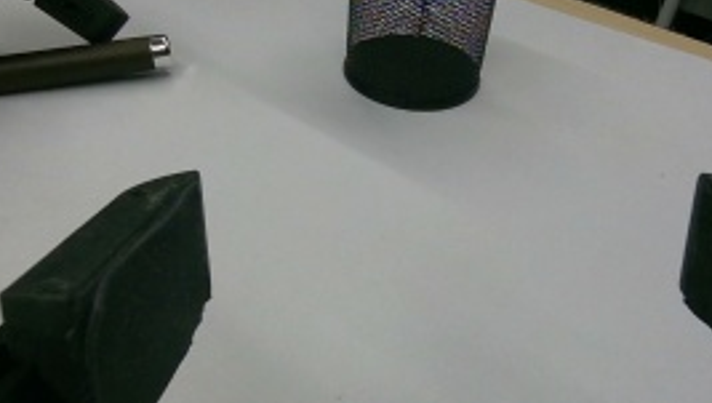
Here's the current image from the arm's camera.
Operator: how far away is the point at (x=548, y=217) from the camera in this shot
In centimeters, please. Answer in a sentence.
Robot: In camera coordinates, the point at (x=548, y=217) has a depth of 26.1 cm.
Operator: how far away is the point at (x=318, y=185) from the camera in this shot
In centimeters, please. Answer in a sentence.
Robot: In camera coordinates, the point at (x=318, y=185) has a depth of 26.9 cm.
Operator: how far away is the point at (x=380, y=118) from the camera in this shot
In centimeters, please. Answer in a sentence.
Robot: In camera coordinates, the point at (x=380, y=118) has a depth of 31.2 cm.
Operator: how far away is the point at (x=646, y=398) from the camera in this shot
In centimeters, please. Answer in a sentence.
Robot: In camera coordinates, the point at (x=646, y=398) has a depth of 19.6 cm.
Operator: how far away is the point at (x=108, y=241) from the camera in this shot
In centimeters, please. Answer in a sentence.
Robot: In camera coordinates, the point at (x=108, y=241) has a depth of 7.2 cm.
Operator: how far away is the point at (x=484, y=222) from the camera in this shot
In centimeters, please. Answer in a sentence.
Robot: In camera coordinates, the point at (x=484, y=222) has a depth of 25.7 cm.
